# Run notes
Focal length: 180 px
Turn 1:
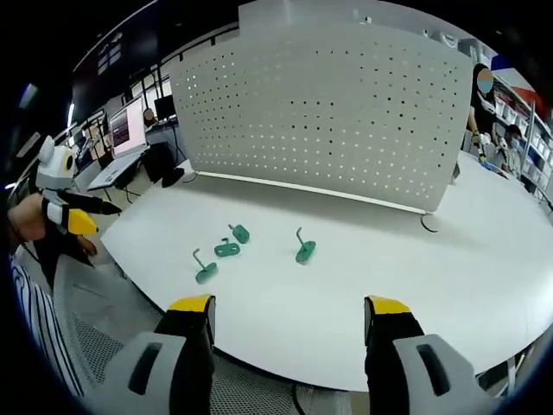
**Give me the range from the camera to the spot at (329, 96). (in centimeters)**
27.6 cm

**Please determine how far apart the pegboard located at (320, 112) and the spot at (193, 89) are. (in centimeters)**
33.5 cm

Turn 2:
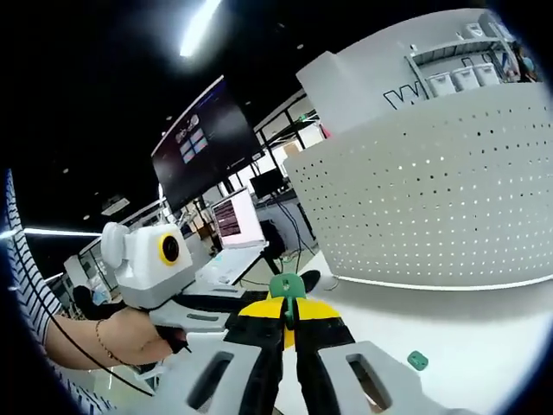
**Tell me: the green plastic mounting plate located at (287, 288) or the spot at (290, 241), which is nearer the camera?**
the green plastic mounting plate located at (287, 288)

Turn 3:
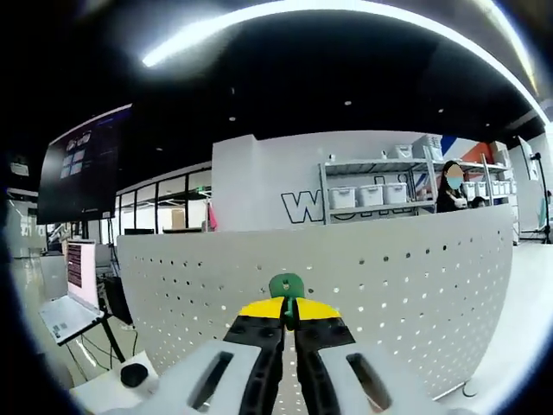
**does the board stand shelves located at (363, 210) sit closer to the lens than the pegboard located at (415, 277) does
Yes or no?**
no

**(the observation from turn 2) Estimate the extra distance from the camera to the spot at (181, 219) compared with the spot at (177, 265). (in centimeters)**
398.7 cm

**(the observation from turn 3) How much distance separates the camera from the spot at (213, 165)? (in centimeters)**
275.8 cm

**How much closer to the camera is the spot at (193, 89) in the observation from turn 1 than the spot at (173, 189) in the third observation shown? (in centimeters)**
338.7 cm

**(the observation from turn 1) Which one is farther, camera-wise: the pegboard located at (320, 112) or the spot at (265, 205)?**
the spot at (265, 205)

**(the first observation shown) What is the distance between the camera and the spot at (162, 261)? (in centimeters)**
29.1 cm

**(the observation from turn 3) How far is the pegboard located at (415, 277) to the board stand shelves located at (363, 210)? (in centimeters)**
202.5 cm

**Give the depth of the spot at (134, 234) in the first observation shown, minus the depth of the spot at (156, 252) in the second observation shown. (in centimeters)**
23.5 cm

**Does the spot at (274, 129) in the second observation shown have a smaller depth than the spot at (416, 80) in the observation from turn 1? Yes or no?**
no

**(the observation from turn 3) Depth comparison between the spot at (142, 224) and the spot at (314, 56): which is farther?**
the spot at (142, 224)

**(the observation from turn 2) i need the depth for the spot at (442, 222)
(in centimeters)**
23.3 cm

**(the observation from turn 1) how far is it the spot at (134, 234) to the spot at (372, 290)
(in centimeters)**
54.3 cm

